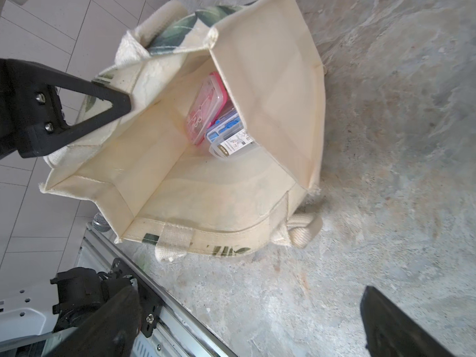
What forward distance along the tool axis separates the fingertips from the canvas bag located at (183, 200)? Round it. 21 centimetres
From the tips of the fingers, how far is it to the pink case located at (201, 120)? Round it. 32 centimetres
to reach the canvas bag located at (183, 200) do the jaws go right? Return a boolean. False
